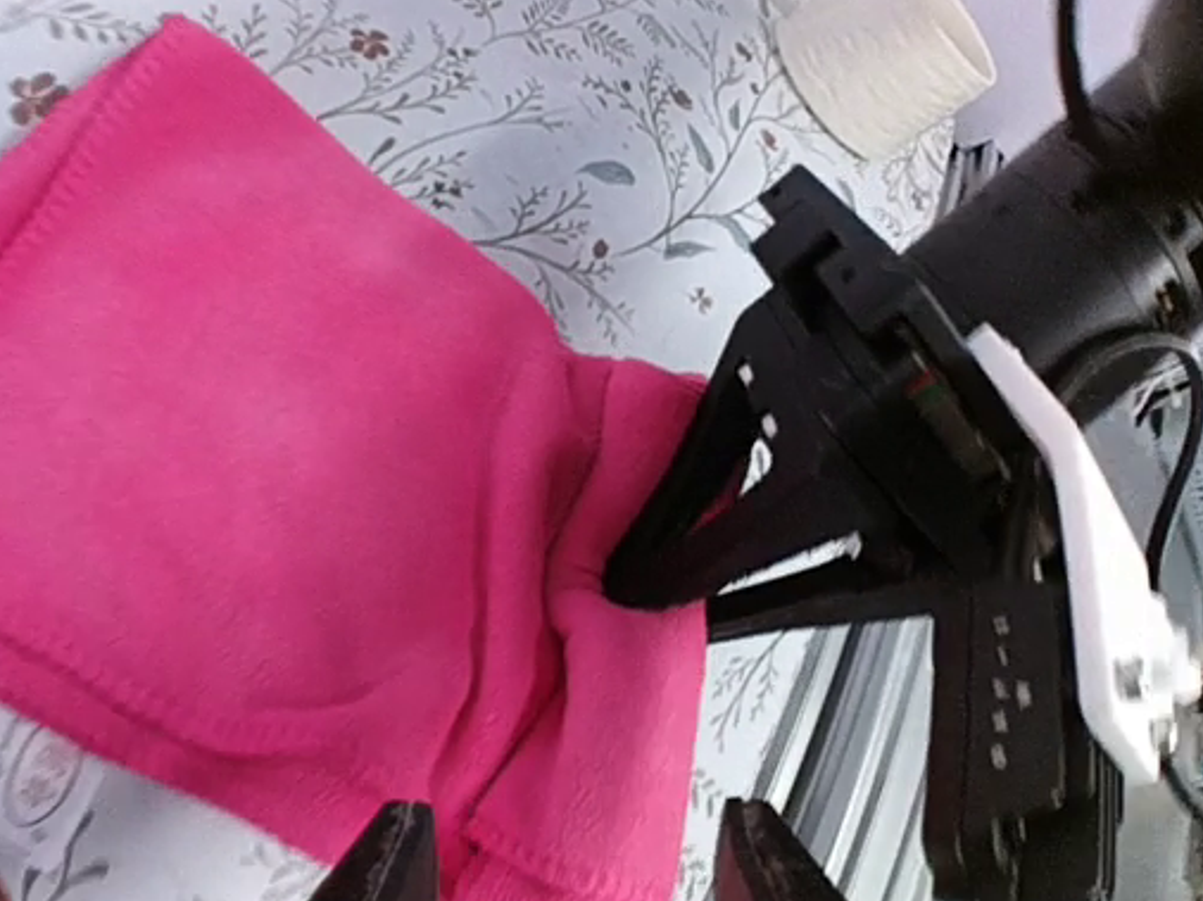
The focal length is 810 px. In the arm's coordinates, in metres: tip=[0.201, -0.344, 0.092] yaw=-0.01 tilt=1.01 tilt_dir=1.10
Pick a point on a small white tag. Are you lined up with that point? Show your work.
Small white tag: pixel (24, 783)
Spot straight below the gripper: (351, 799)
Error right in the picture ≈ -0.069 m
Error up in the picture ≈ -0.005 m
Picture right, in the arm's axes = (cos(yaw), sin(yaw)) = (cos(-0.01), sin(-0.01)) = (1.000, -0.010)
Picture up, in the arm's axes = (-sin(yaw), cos(yaw)) = (0.010, 1.000)
Move = error right × picture right + error up × picture up = -0.069 × (1.000, -0.010) + (-0.005) × (0.010, 1.000) = (-0.069, -0.004) m
Goal = tip + move = (0.201, -0.344) + (-0.069, -0.004) = (0.132, -0.348) m
Distance to move = √((-0.069)² + (-0.004)²) = 0.069 m
Lined up (within 0.02 m)? 0.069 ≥ 0.02, so no
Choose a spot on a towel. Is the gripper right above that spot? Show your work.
Towel: pixel (210, 455)
Spot straight below the gripper: (351, 799)
Error right in the picture ≈ -0.040 m
Error up in the picture ≈ 0.069 m
Picture right, in the arm's axes = (cos(yaw), sin(yaw)) = (cos(-0.01), sin(-0.01)) = (1.000, -0.010)
Picture up, in the arm's axes = (-sin(yaw), cos(yaw)) = (0.010, 1.000)
Move = error right × picture right + error up × picture up = -0.040 × (1.000, -0.010) + 0.069 × (0.010, 1.000) = (-0.039, 0.069) m
Goal = tip + move = (0.201, -0.344) + (-0.039, 0.069) = (0.162, -0.275) m
Distance to move = √((-0.039)² + 0.069²) = 0.079 m
Lined up (within 0.02 m)? 0.079 ≥ 0.02, so no
